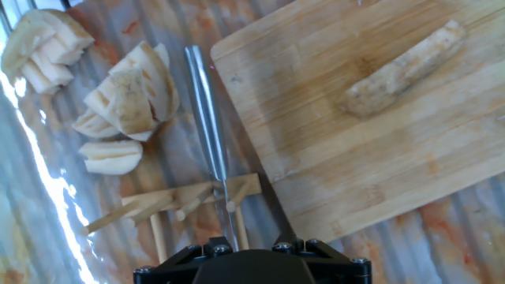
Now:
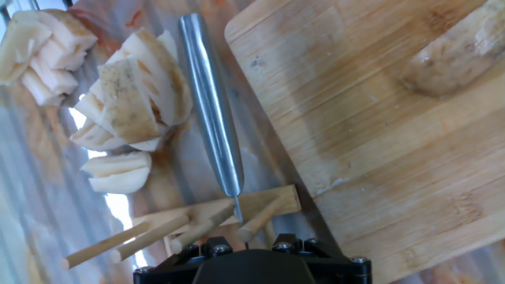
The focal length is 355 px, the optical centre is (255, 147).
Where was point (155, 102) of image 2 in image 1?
[151, 102]
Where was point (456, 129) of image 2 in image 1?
[371, 140]
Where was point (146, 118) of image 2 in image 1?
[147, 116]
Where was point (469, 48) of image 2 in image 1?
[382, 88]
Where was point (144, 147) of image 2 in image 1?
[138, 137]
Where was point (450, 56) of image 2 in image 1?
[370, 92]
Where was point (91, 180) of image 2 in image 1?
[86, 161]
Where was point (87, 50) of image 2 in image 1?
[84, 49]
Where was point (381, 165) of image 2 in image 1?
[320, 162]
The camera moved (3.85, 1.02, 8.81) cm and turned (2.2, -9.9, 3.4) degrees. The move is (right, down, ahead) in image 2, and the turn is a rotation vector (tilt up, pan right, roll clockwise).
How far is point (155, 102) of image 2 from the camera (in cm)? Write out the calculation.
In image 1: (151, 102)
Lens distortion: small
Corrected for the turn = (151, 102) rotated by (-2.2, 9.9, -3.4) degrees = (213, 121)
Shift in x = 213 - 155 = 58 px
Pixels from centre = 213 - 255 = -42 px
Depth = (focal length * move right - pixels from centre * move ahead) / shift = (355 * 3.85 - (-42) * 8.81) / 58 = (1366.75 - (-370.02)) / 58 = 1736.77 / 58 = 29.9 cm
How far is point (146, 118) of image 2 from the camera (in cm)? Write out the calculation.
In image 1: (147, 116)
Lens distortion: small
Corrected for the turn = (147, 116) rotated by (-2.2, 9.9, -3.4) degrees = (210, 135)
Shift in x = 210 - 146 = 64 px
Pixels from centre = 210 - 255 = -45 px
Depth = (focal length * move right - pixels from centre * move ahead) / shift = (355 * 3.85 - (-45) * 8.81) / 64 = (1366.75 - (-396.45)) / 64 = 1763.2 / 64 = 27.6 cm
